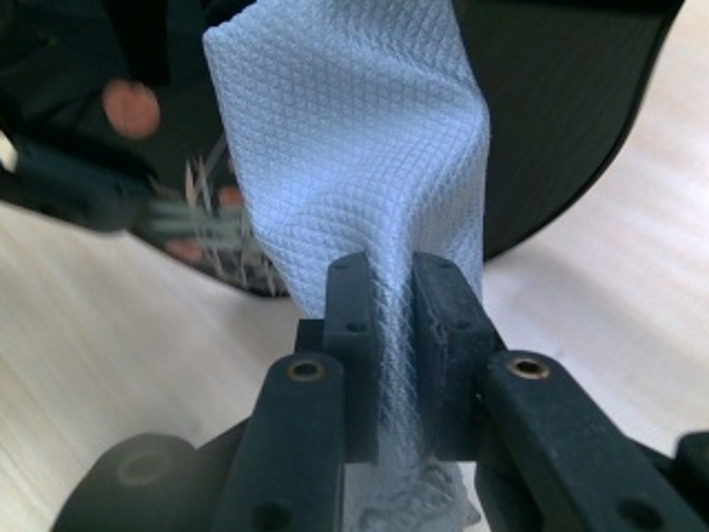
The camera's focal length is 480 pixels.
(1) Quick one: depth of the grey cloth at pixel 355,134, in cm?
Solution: Around 11.4 cm.
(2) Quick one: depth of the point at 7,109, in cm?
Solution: Estimated at 13.4 cm.
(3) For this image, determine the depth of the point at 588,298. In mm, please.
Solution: Close to 225 mm.
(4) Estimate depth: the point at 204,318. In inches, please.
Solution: Its depth is about 9.0 in.
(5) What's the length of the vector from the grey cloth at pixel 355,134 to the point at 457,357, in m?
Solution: Around 0.062 m, point to point.
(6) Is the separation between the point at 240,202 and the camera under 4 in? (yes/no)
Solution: no
